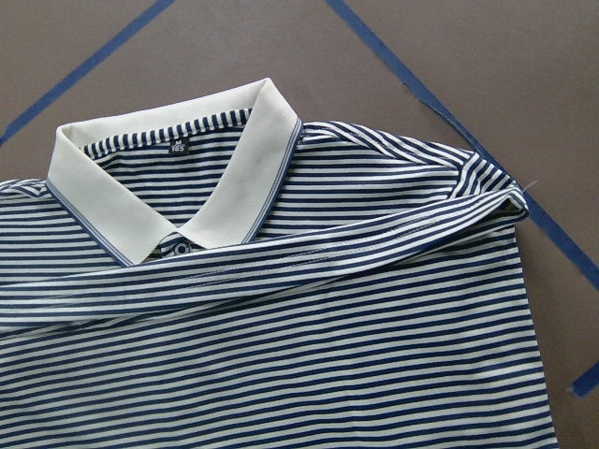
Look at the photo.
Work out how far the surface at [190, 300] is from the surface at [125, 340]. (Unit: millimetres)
About 57 millimetres apart.

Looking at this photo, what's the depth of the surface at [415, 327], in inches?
11.0 inches, roughly.

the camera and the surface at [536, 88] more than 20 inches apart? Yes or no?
no

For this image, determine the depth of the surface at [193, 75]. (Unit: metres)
Around 0.329 metres.

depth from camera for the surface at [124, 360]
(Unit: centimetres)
Maybe 29.9 centimetres.

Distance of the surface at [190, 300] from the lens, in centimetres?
29.0 centimetres.

